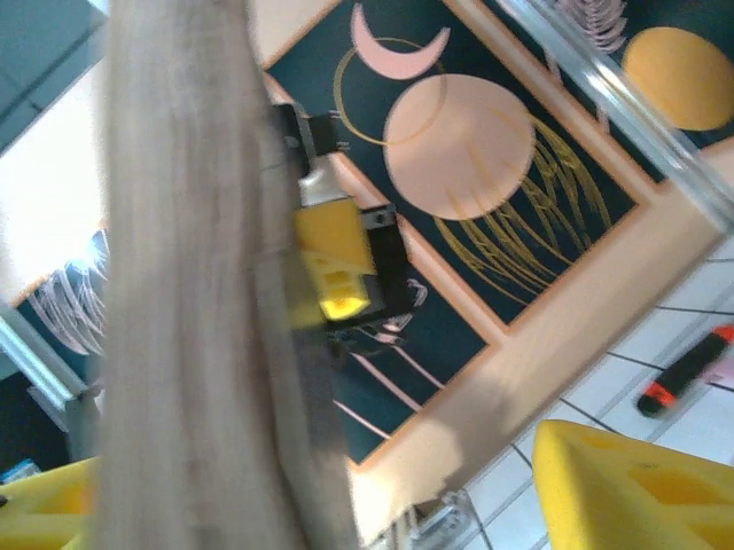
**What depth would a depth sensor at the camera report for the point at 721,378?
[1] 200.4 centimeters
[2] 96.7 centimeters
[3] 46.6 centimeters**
3

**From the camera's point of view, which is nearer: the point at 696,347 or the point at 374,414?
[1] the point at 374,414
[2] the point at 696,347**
2

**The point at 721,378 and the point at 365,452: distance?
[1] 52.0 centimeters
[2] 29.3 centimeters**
1

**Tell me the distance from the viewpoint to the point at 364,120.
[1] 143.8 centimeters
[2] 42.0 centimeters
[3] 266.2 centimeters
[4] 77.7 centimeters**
4

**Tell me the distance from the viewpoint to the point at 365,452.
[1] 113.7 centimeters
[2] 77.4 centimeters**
2

